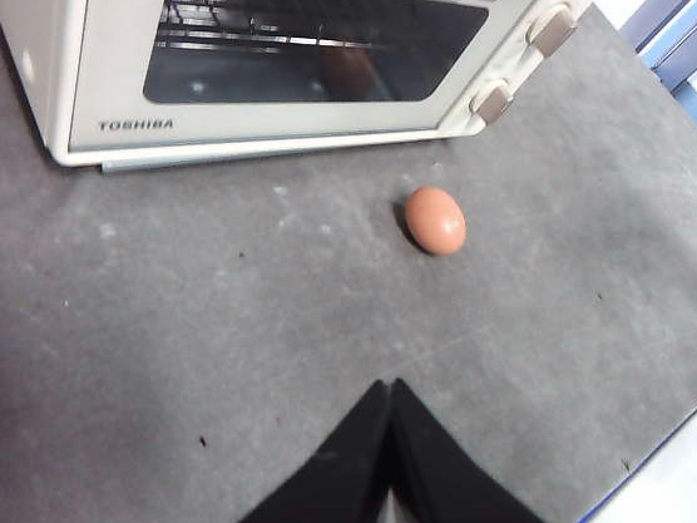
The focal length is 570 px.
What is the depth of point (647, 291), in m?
0.599
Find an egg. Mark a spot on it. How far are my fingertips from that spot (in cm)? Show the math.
Where the fingertips would meet: at (395, 394), depth: about 12.3 cm
Egg: at (434, 220), depth: about 45.1 cm
Forward = object depth - fingertip depth = 45.1 - 12.3 = 32.8 cm
Right of the fingertips: about 3.4 cm
Down from the fingertips: about -6.0 cm
Distance = sqrt(forward^2 + right^2 + down^2) = sqrt(32.8^2 + 3.4^2 + (-6.0)^2) = 33.5 cm
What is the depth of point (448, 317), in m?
0.440
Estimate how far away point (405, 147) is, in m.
0.532
